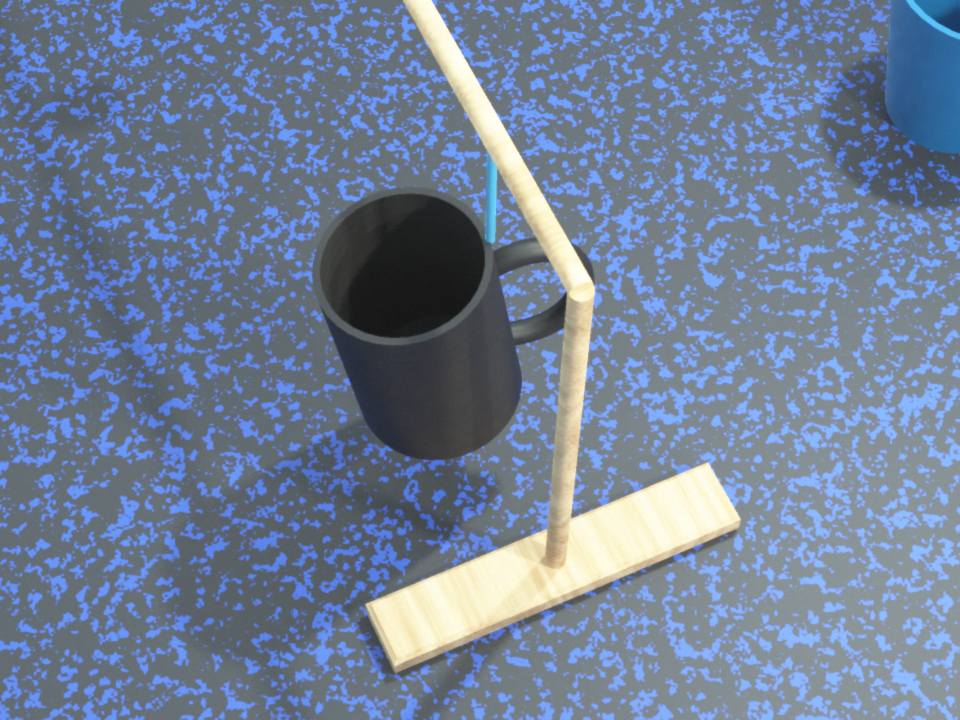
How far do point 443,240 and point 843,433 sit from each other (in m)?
0.215

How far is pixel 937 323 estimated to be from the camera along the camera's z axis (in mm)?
968

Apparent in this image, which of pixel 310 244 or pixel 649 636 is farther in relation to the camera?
pixel 310 244

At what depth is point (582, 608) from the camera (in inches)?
35.29

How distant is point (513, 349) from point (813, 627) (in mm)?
176

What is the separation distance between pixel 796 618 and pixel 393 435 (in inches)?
7.40

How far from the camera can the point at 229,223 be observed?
0.992 m

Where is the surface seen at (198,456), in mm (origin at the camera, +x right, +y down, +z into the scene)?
(-122, 42, 931)

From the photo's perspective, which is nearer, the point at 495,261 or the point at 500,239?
the point at 495,261

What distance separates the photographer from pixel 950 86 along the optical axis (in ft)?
3.159

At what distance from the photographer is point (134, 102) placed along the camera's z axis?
1026 mm

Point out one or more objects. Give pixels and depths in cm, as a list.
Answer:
- mug (416,289): 87.6 cm

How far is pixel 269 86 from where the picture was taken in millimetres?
1032

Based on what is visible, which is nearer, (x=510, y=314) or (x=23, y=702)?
(x=23, y=702)

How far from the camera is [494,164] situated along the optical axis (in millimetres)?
756

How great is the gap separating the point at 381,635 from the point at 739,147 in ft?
0.994

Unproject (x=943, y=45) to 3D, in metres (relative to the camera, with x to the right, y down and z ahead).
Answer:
(0.203, -0.138, 0.938)

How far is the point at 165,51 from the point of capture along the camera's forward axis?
104.2cm
